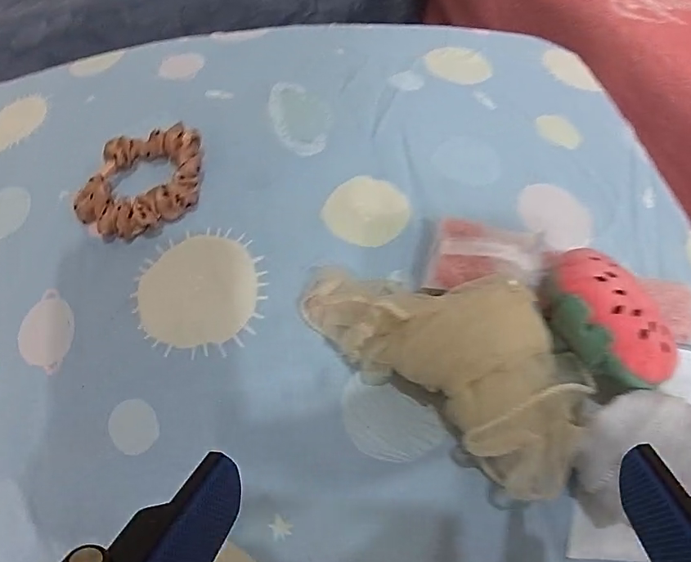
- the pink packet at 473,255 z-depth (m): 0.218
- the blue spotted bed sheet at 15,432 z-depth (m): 0.193
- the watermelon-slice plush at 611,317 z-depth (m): 0.182
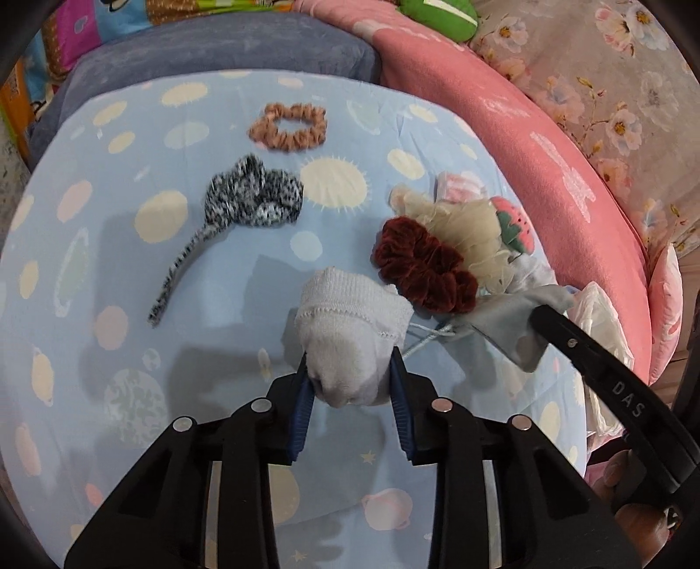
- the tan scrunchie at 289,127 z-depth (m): 0.235
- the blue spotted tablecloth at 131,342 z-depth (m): 0.127
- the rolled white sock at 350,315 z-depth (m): 0.104
